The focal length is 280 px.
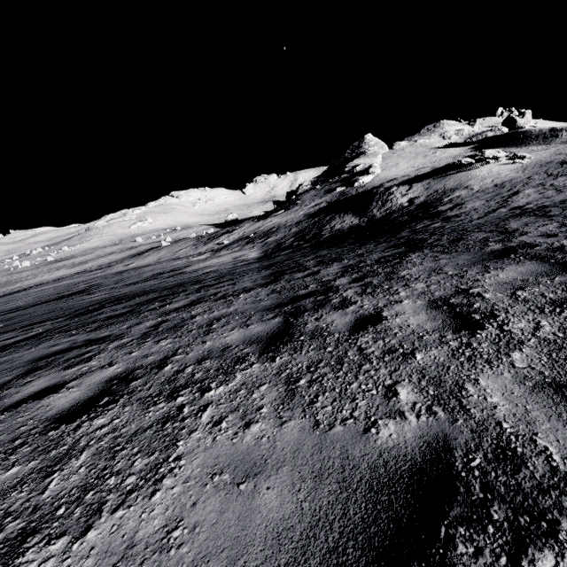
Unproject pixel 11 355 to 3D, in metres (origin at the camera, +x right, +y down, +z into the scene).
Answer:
(-5.31, 1.41, 5.55)

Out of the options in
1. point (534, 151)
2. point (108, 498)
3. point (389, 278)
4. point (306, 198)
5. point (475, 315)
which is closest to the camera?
point (108, 498)

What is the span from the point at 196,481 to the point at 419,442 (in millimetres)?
1403

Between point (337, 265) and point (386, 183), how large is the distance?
31.2 m

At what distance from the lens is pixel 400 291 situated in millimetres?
4438

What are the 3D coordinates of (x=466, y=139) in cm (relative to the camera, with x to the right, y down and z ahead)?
(4271, -3361, 6619)

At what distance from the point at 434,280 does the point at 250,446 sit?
3.97 meters

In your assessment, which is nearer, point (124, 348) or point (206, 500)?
point (206, 500)

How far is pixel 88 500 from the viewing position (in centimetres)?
180

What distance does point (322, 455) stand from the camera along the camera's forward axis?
177cm

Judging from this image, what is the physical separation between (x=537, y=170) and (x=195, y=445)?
2828 cm

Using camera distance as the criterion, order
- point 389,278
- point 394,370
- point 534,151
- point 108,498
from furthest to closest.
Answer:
point 534,151
point 389,278
point 394,370
point 108,498

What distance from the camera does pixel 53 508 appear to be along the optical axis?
1788mm

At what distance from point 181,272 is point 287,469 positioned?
20.3 meters

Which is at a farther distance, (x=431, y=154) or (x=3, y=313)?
(x=431, y=154)

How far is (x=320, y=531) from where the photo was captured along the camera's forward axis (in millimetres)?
1357

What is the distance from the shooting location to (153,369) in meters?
3.51

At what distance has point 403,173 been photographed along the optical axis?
159ft

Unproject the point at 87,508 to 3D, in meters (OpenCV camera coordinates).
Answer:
(-1.21, 1.38, 1.75)

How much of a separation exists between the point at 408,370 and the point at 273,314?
2618 millimetres

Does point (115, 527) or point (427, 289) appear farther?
point (427, 289)

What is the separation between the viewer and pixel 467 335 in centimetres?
279

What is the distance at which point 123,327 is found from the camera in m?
6.02
